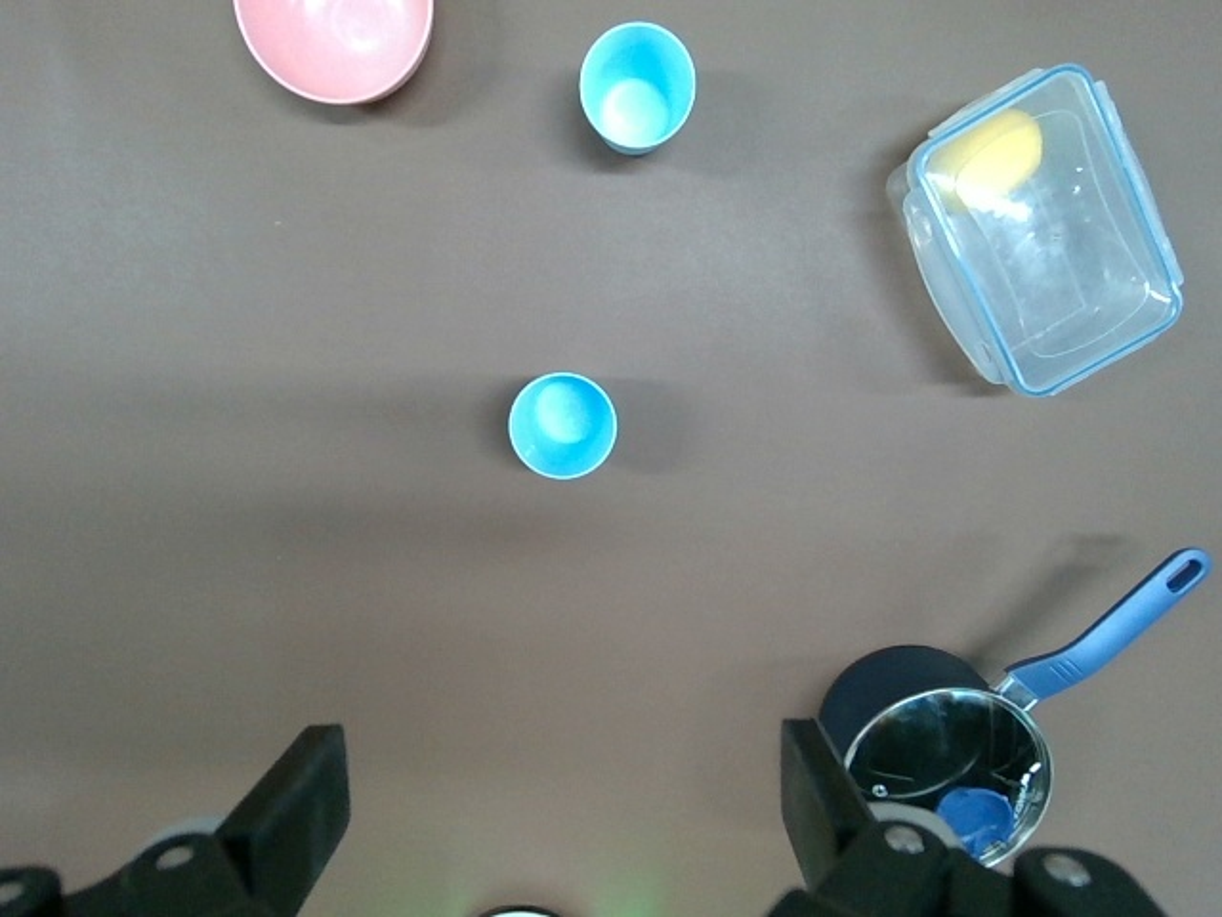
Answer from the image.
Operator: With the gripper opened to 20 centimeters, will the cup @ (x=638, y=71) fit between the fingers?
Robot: yes
